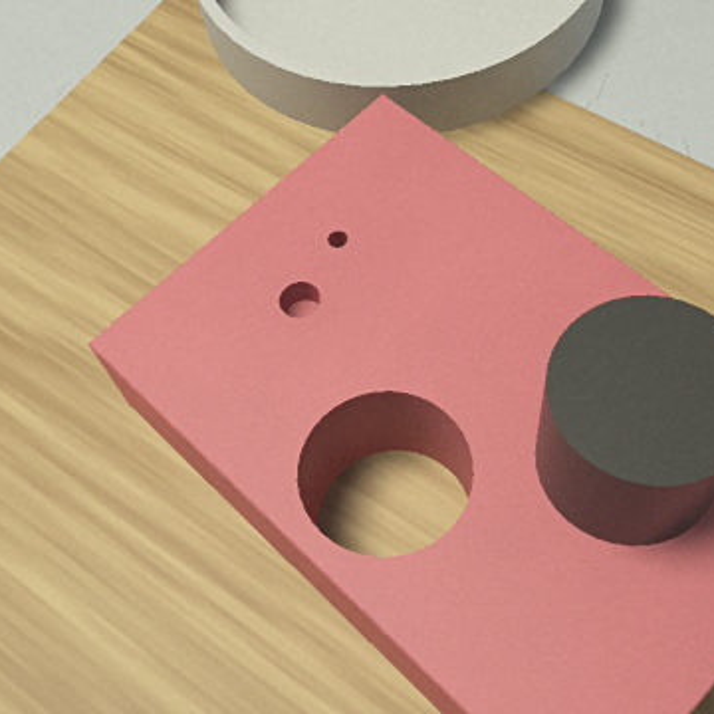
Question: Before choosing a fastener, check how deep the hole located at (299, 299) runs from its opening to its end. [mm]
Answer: 10

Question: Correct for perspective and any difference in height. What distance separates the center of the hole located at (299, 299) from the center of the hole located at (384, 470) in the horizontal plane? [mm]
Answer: 53

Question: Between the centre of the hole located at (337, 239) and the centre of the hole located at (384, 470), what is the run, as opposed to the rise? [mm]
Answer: 67

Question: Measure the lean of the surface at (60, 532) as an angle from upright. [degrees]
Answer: 90

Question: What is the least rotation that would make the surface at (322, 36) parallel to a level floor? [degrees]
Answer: 0

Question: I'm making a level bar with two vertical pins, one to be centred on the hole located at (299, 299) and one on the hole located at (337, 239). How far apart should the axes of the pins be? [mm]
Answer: 21

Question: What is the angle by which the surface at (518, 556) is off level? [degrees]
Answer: 0

